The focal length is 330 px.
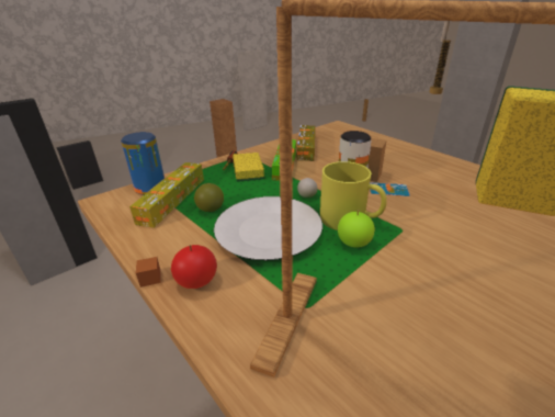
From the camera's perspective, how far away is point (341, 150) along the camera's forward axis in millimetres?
708

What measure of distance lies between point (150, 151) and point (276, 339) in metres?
0.476

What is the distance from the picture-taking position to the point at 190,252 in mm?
486

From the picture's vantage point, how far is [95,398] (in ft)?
4.289

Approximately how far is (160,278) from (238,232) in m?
0.153

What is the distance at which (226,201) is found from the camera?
718 mm

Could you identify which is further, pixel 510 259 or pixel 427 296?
pixel 510 259

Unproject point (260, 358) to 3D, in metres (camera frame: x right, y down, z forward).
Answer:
(-0.019, 0.174, 0.395)

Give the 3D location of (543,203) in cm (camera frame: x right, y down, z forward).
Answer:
(21.1, -0.4, 25.0)

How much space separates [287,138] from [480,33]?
201.0cm

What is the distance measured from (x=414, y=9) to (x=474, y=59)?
201.5 cm

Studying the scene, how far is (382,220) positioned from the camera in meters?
0.644

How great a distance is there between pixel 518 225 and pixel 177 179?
27.13 inches

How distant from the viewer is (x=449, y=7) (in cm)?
21.0

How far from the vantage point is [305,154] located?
2.868 feet

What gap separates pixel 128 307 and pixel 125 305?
25 mm

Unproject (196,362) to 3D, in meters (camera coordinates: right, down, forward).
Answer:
(-0.094, 0.182, 0.408)

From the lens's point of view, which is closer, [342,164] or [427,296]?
[427,296]

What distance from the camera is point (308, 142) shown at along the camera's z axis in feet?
2.937

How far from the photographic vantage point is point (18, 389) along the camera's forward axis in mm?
1357
